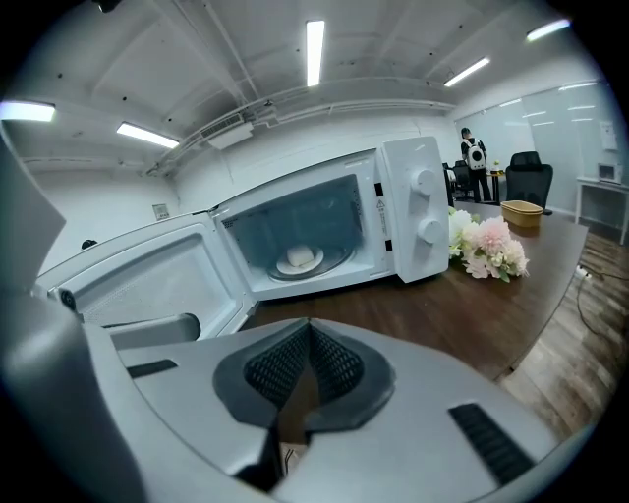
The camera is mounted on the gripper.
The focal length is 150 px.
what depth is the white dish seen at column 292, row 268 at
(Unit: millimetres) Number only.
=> 360
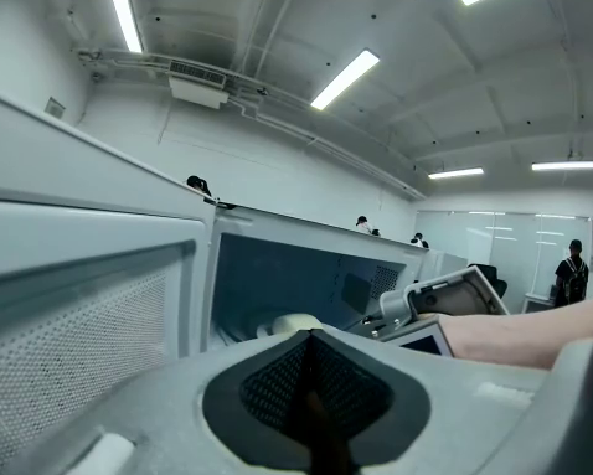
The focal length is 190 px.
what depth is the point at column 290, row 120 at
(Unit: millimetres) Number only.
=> 3137
